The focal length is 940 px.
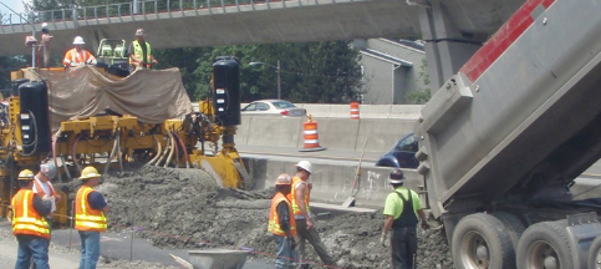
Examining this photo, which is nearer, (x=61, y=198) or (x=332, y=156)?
(x=61, y=198)

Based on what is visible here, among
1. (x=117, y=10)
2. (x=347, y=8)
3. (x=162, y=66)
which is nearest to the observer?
(x=347, y=8)

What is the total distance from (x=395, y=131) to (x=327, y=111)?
19.7 metres

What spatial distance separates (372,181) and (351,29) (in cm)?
2857

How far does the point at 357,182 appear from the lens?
16668mm

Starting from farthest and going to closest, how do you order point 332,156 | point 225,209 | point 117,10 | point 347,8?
1. point 117,10
2. point 347,8
3. point 332,156
4. point 225,209

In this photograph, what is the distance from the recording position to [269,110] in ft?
141

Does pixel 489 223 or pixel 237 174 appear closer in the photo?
pixel 489 223

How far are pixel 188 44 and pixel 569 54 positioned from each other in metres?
45.2

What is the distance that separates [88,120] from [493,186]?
25.5 feet

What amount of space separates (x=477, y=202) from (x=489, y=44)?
2.08 meters

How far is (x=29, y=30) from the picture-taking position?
5884 centimetres

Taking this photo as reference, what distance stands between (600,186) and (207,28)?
1514 inches

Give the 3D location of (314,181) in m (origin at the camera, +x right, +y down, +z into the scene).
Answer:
(0.25, 0.87, 17.64)

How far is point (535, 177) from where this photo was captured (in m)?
11.2

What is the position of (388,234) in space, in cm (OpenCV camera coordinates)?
(100, 114, 1086)

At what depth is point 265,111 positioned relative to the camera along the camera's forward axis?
140ft

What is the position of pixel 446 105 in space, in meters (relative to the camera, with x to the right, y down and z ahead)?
(1.60, -0.33, 10.48)

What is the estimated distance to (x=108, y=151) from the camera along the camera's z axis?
1654 cm

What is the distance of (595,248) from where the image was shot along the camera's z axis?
9.36 meters

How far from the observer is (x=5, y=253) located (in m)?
13.2

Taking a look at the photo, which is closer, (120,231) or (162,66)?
(120,231)

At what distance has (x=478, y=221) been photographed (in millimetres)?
10582
